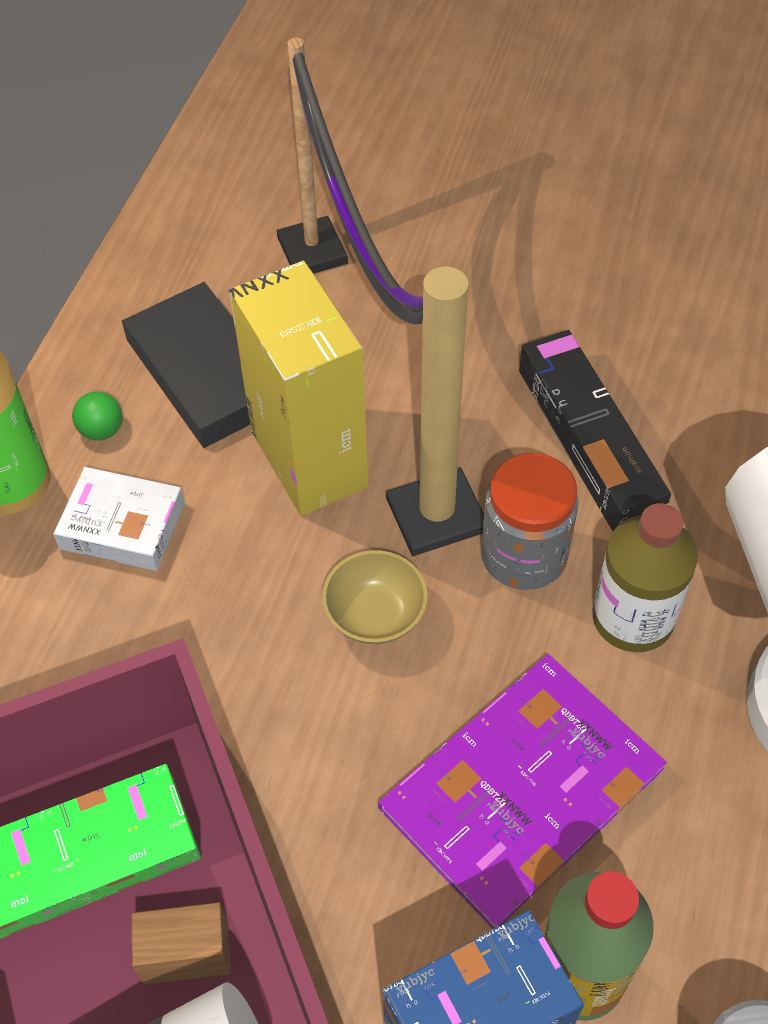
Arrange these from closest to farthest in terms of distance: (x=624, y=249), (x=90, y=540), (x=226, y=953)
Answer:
1. (x=226, y=953)
2. (x=90, y=540)
3. (x=624, y=249)

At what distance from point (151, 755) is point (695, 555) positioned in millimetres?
434

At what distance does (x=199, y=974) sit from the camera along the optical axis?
920mm

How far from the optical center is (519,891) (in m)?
0.947

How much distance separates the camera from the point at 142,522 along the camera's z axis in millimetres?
1104

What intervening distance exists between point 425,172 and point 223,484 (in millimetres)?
419

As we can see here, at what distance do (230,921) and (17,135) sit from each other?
2184 mm

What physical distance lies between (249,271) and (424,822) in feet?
1.884

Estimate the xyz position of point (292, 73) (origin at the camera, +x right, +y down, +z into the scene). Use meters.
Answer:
(-0.076, -0.364, 1.115)

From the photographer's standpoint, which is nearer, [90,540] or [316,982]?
[316,982]

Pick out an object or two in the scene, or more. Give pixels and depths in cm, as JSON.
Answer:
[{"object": "block", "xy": [180, 943], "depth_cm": 89.0}, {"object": "bottle", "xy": [644, 579], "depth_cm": 97.8}]

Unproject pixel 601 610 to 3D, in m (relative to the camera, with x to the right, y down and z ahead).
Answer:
(0.169, 0.077, 1.048)

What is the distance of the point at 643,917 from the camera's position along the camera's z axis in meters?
0.813

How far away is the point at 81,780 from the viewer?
100.7cm

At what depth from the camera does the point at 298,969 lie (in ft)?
2.677

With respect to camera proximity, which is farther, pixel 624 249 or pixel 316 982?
pixel 624 249

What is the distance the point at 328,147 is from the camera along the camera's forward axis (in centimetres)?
109.3

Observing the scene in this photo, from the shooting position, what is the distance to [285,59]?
1453 mm
